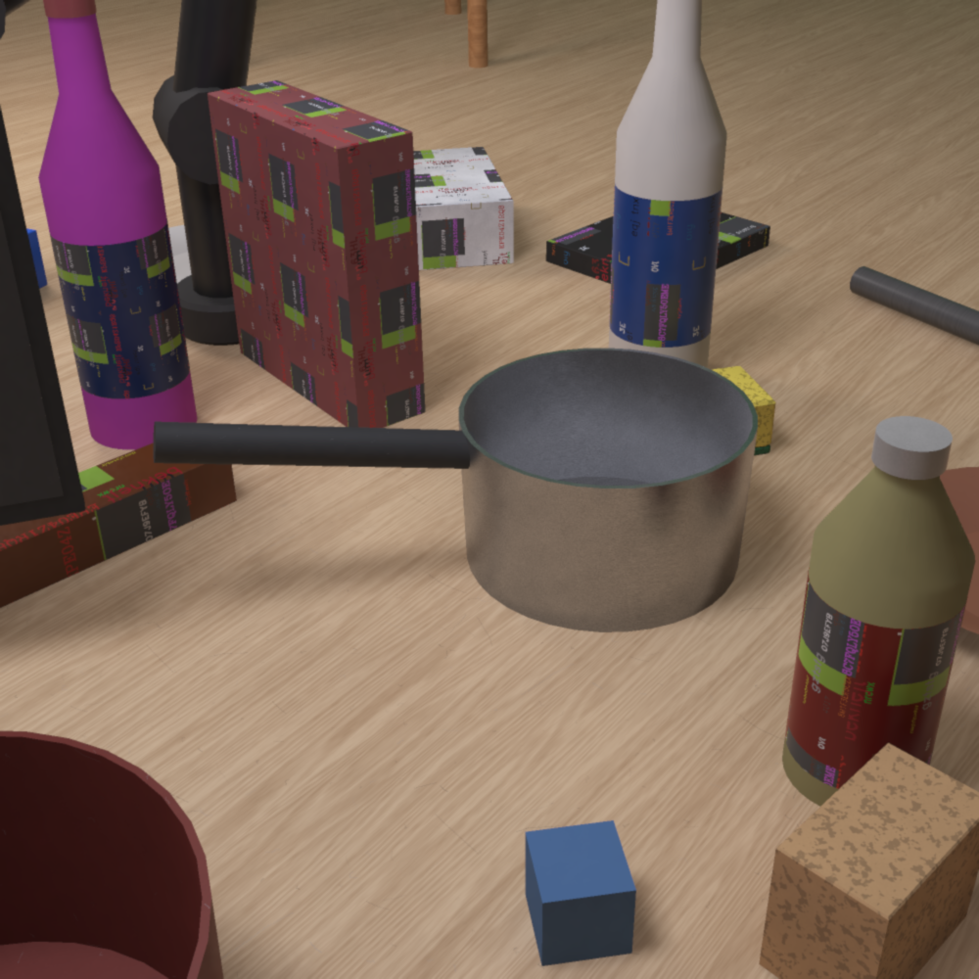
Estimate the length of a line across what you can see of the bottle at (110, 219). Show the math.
Physical size: about 7.4 cm
Edges: (49, 232), (164, 209)
Size in the image = sqrt((164 - 49)^2 + (232 - 209)^2) = 117 px
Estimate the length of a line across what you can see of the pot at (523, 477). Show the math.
Physical size: about 32.3 cm
Edges: (154, 428), (745, 508)
Size in the image = sqrt((745 - 154)^2 + (508 - 428)^2) = 596 px
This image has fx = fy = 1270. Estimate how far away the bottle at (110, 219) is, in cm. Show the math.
Distance from the camera = focal length * physical size / size in the image = 1270 * 7.4 / 117 = 80.3 cm
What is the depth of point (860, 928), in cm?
46.7
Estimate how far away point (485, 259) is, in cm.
117.3
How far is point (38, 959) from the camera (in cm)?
52.1
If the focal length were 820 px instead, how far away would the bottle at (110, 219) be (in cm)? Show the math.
Distance from the camera = focal length * physical size / size in the image = 820 * 7.4 / 117 = 51.9 cm
